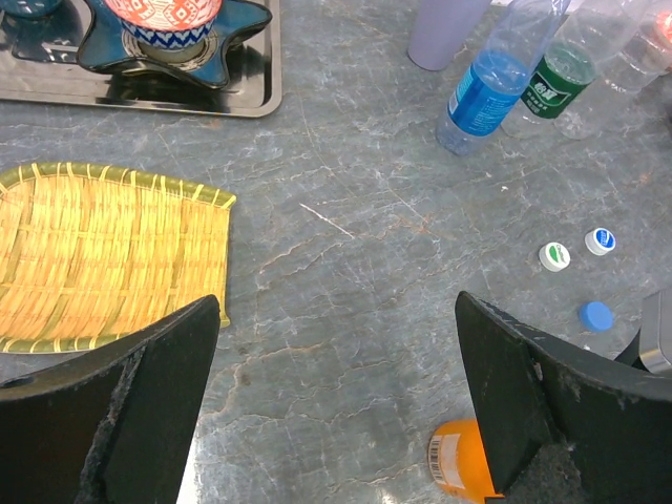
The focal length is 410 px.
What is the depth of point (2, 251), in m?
0.337
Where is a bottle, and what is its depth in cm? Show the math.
Position in the image: (498, 76)
Opposite edges: (477, 55), (526, 86)
Size in pixels = √((526 - 477)² + (86 - 55)²) = 58 px
Real size ≈ 5.9 cm
Distance = focal length × real size / size in pixels = 410 × 5.9 / 58 = 41.7 cm
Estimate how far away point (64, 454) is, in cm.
6.5
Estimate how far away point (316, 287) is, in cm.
40.0
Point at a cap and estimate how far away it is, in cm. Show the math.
Position in the image: (595, 315)
Opposite edges: (580, 316), (612, 316)
Size in pixels = 612 - 580 = 32 px
Real size ≈ 3.6 cm
Distance = focal length × real size / size in pixels = 410 × 3.6 / 32 = 46.1 cm
